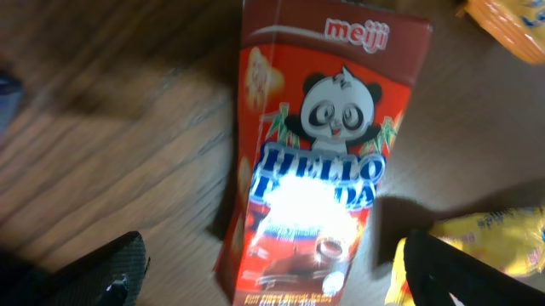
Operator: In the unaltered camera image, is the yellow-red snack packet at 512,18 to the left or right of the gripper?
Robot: right
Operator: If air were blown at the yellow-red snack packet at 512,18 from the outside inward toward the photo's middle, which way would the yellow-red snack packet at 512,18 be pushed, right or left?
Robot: left
